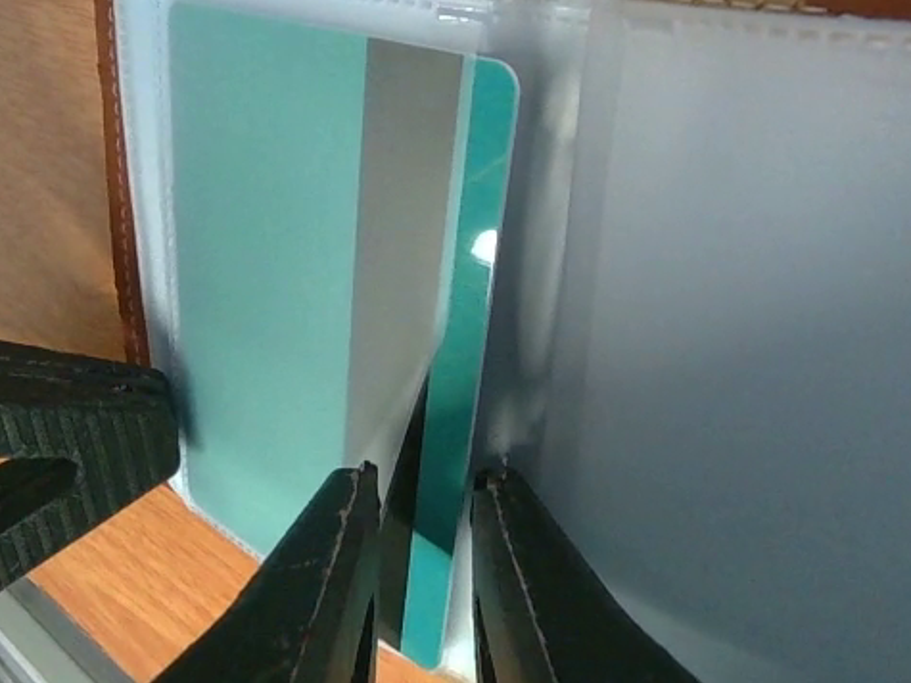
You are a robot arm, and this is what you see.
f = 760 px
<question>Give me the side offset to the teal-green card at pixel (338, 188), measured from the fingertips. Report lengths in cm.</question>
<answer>Left by 1.1cm.</answer>
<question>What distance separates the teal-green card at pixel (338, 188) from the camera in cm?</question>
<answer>9.1cm.</answer>
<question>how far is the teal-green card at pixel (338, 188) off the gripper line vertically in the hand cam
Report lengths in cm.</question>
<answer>Up by 3.8cm.</answer>
